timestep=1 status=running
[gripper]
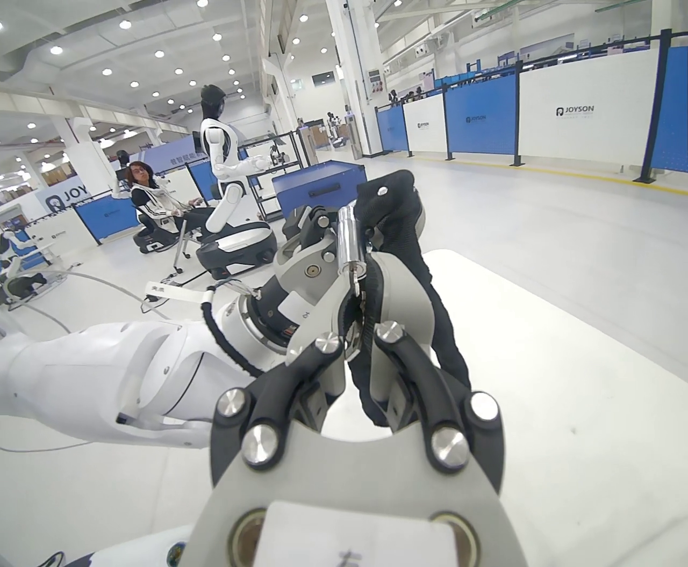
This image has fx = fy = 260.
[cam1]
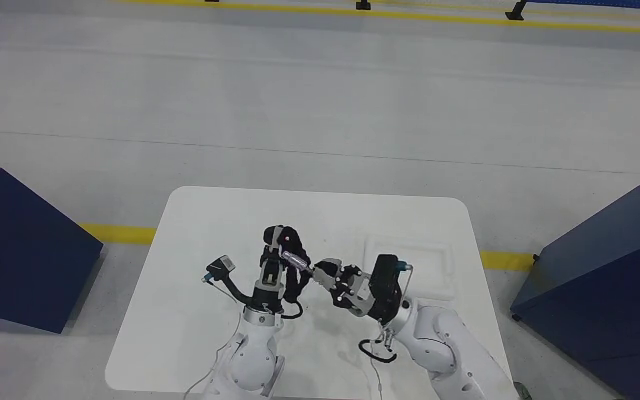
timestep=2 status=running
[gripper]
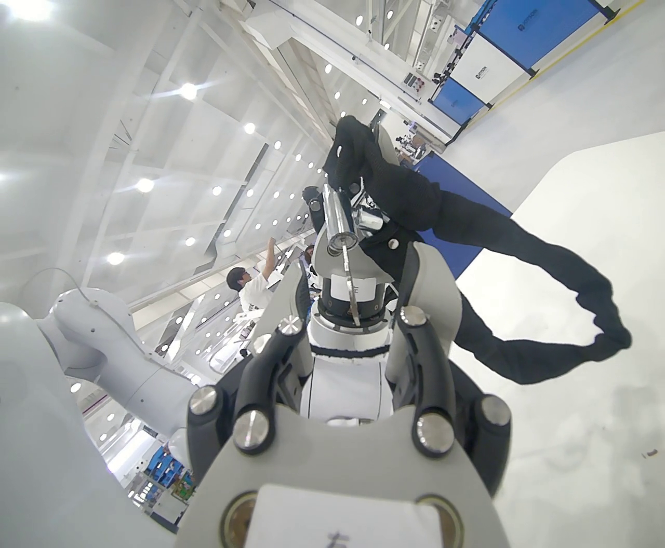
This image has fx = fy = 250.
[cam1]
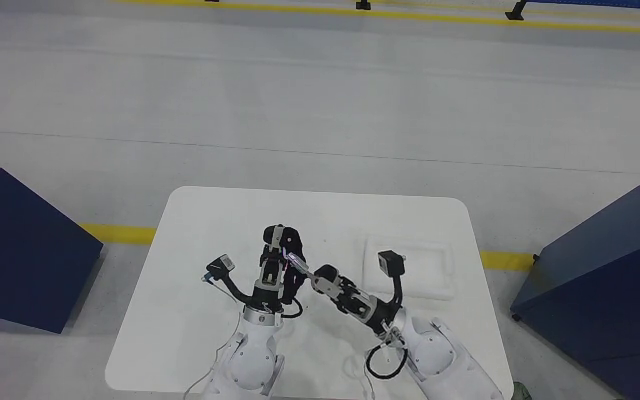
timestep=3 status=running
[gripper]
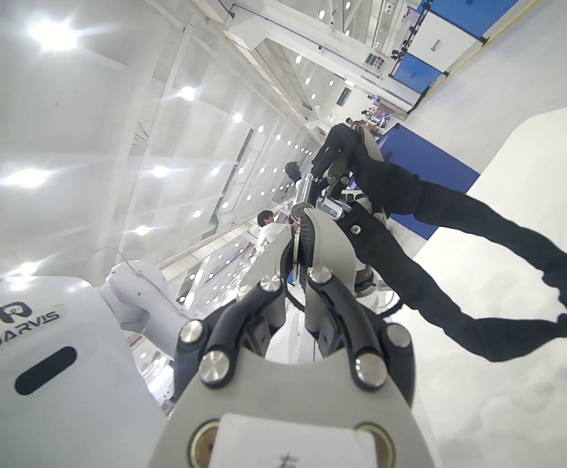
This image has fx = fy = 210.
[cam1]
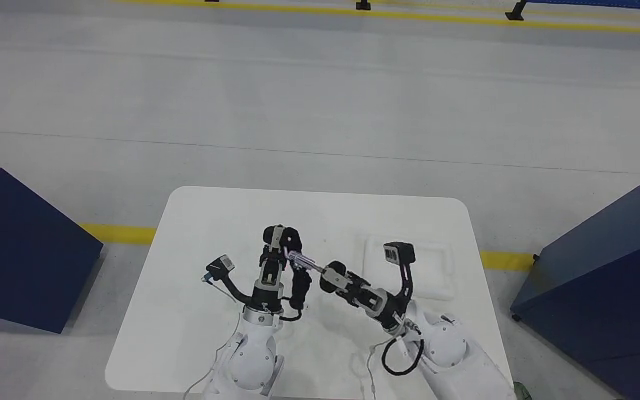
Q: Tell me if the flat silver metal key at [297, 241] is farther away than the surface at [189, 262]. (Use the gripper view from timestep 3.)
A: no
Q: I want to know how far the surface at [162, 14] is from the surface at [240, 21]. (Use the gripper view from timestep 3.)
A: Around 1.134m, point to point.
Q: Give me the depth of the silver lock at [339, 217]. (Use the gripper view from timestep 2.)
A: Depth: 0.154m.
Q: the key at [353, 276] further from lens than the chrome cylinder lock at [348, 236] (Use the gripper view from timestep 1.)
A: no
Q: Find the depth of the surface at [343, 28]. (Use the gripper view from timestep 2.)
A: Looks like 3.519m.
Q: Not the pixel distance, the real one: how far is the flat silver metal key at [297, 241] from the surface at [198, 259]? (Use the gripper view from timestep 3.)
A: About 5.649m, straight-line.
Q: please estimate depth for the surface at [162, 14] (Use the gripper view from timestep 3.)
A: 2.395m from the camera.
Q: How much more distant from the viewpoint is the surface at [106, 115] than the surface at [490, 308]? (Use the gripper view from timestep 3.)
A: Around 2.196m, I think.
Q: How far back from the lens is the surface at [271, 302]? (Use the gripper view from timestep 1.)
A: It's about 0.189m away.
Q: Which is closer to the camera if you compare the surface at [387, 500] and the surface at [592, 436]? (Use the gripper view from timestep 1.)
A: The surface at [387, 500] is closest.
